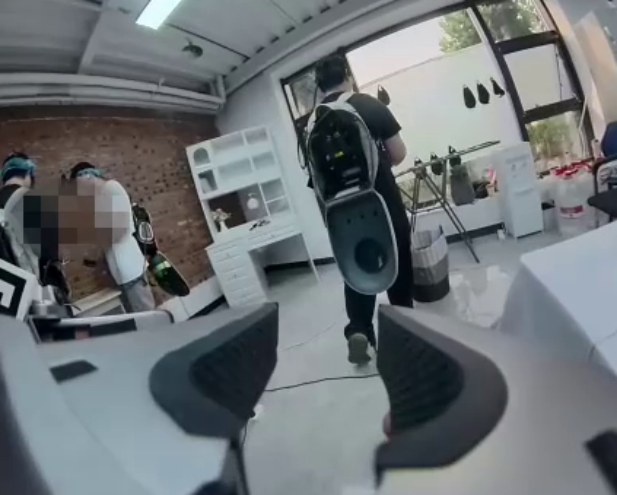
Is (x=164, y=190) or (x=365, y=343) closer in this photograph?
(x=365, y=343)

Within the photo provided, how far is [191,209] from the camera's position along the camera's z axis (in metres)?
2.557

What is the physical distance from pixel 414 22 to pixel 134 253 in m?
3.696

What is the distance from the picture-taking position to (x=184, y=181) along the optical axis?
2.480 metres

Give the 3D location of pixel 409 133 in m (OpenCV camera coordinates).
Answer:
(1.194, -1.312, 2.191)

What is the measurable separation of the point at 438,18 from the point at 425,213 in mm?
2400

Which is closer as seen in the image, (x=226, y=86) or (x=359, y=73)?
(x=359, y=73)

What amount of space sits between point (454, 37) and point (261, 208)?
3236 millimetres

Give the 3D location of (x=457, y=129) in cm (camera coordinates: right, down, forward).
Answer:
(170.0, -128.0, 192.3)

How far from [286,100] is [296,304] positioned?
262.9cm

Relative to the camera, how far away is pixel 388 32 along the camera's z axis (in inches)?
67.92

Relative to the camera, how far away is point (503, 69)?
4.405ft

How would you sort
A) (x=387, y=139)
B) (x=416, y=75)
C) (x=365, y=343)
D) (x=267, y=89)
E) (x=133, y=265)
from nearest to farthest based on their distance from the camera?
(x=387, y=139) → (x=365, y=343) → (x=133, y=265) → (x=416, y=75) → (x=267, y=89)

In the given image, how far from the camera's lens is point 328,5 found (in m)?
1.502

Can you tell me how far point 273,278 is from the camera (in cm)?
319.0

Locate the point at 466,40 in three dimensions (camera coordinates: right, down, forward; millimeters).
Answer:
(1799, -2268, 1414)

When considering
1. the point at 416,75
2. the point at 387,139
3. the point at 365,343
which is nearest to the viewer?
the point at 387,139

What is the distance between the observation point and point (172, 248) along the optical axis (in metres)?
2.351

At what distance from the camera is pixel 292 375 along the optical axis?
1.327 meters

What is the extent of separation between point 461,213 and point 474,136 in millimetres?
931

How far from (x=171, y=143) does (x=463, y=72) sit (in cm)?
363.1

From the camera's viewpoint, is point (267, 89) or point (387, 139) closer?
point (387, 139)

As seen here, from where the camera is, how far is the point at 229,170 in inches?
97.09
